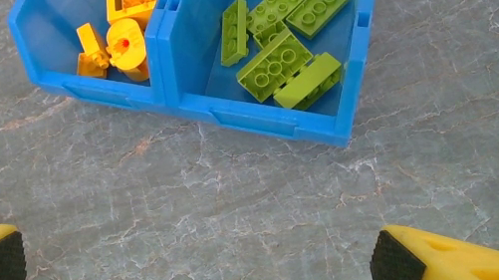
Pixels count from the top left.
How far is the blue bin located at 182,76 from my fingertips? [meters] 0.250 m.
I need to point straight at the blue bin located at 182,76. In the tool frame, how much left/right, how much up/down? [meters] 0.012 m left / 0.059 m down.
